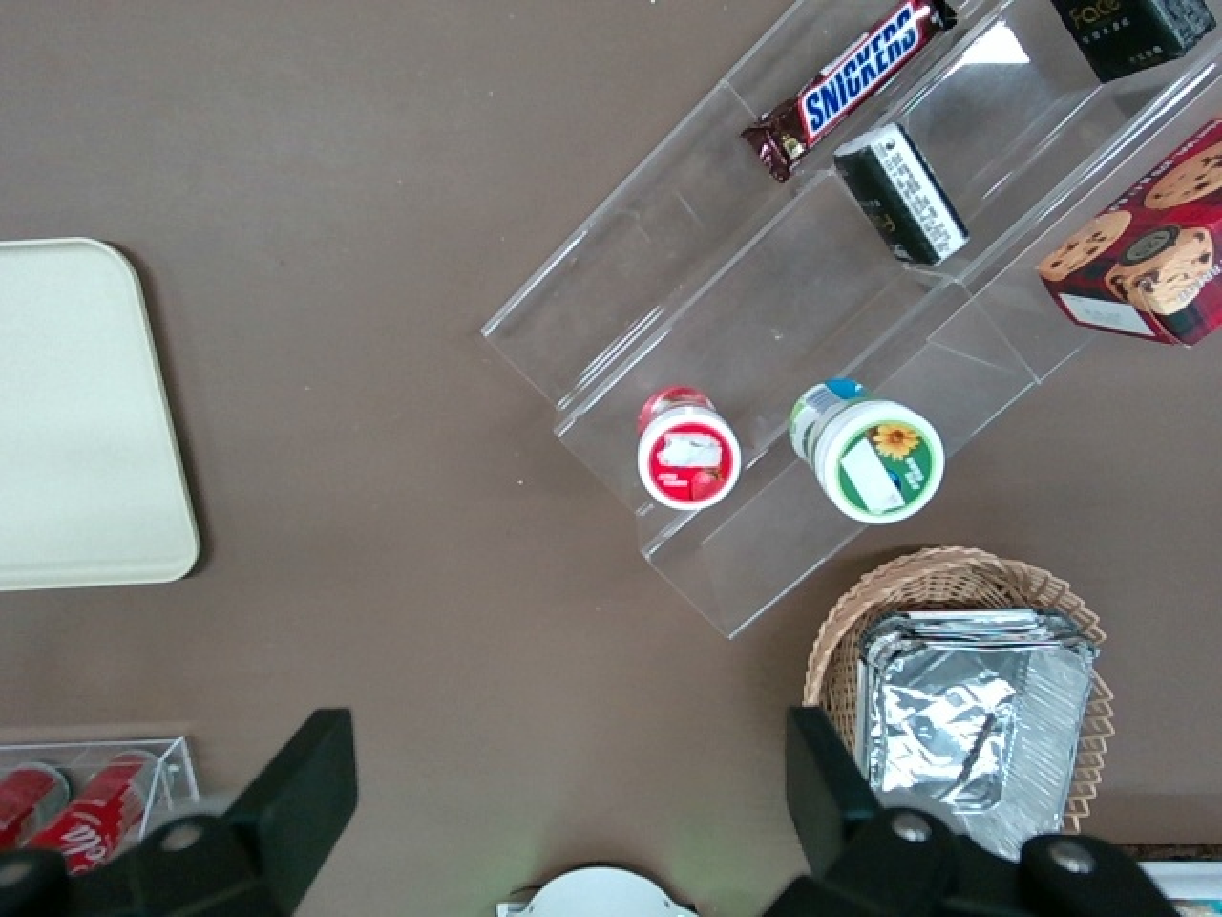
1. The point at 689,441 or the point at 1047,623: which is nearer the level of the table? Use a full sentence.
The one that's lower is the point at 1047,623.
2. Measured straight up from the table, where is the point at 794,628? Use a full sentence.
Measured up from the table, the point at 794,628 is at 0 millimeters.
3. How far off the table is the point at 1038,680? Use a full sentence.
Measured up from the table, the point at 1038,680 is at 59 millimeters.
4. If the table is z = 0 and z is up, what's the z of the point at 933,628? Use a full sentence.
Relative to the table, the height of the point at 933,628 is 74 millimeters.
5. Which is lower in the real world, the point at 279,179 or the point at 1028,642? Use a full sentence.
The one that's lower is the point at 279,179.
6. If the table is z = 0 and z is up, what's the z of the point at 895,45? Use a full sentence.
The point at 895,45 is 50 millimeters above the table.
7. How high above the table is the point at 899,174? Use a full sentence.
The point at 899,174 is 143 millimeters above the table.
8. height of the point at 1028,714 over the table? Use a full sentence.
The point at 1028,714 is 57 millimeters above the table.
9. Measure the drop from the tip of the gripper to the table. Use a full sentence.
To bring its tips level with the table, the hand must descend 410 millimeters.
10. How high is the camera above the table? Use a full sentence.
The lens's height over the table is 544 millimeters.
